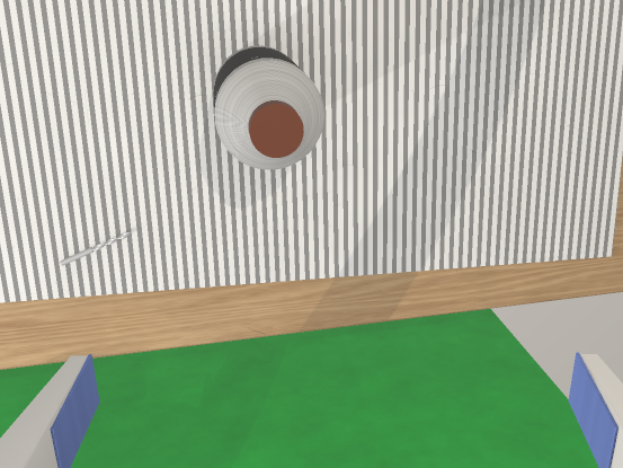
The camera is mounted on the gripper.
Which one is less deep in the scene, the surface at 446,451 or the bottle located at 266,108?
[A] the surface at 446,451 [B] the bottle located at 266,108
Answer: [B]
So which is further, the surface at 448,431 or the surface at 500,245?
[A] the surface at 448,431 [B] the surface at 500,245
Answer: [A]
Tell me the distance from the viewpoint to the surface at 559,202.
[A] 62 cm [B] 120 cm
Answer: [A]
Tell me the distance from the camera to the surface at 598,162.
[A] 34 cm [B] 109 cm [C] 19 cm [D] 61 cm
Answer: [D]
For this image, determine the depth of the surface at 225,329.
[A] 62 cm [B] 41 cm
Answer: [A]
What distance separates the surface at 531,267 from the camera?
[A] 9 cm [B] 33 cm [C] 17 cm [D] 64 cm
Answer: [D]
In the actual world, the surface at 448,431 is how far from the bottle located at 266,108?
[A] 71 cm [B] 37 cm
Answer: [A]
